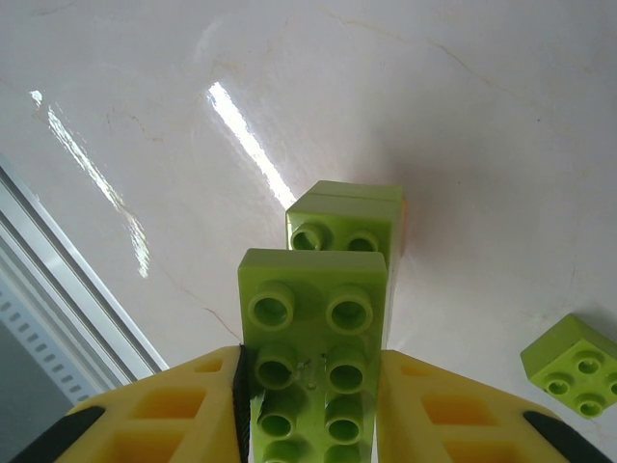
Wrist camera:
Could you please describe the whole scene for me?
A gripper with yellow and black fingers is holding a green toy building brick above a pale, glossy surface. Just beyond it are more green bricks that look stacked, and a separate small green brick sits off to the right. A metallic frame-like edge runs along the lower left, and bright streaks of light reflect off the surface.
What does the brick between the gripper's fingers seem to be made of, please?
Green plastic
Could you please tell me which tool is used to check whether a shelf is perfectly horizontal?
A spirit level
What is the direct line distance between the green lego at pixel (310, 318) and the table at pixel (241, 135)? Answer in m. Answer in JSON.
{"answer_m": 0.131}
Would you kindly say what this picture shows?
It shows a yellow and black gripper holding a green toy brick over a light, shiny surface with other green bricks nearby.
